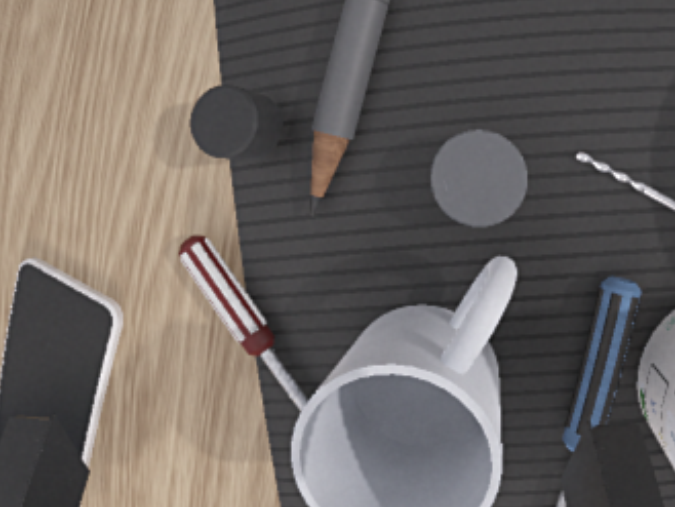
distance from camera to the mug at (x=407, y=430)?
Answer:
about 0.268 m
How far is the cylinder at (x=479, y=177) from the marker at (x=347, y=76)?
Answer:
about 0.067 m
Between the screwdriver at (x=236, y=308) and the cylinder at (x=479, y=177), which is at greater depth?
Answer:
the screwdriver
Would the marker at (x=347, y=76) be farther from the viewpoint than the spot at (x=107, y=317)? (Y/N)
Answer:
N
